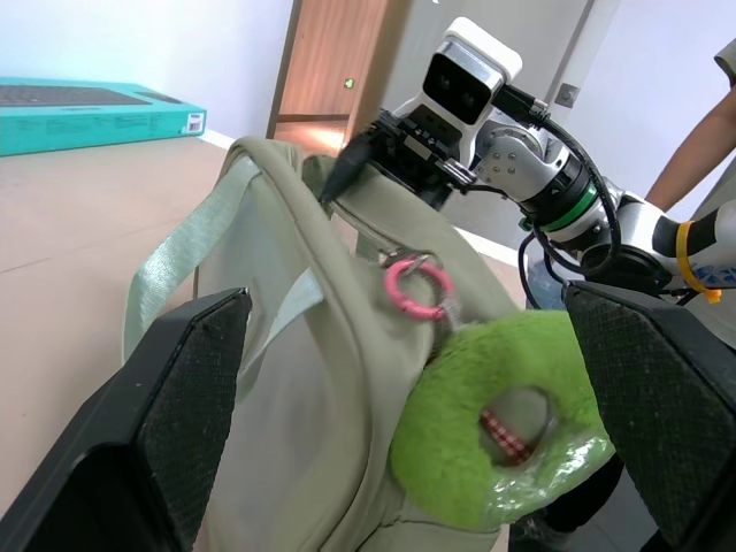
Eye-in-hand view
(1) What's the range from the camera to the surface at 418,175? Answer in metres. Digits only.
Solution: 0.302
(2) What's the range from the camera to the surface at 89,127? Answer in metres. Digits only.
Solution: 0.591
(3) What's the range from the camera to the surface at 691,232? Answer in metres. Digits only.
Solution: 0.326
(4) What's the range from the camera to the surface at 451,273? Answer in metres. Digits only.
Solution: 0.208
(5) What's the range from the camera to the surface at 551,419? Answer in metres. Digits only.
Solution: 0.149
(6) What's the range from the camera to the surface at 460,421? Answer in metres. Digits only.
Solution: 0.147
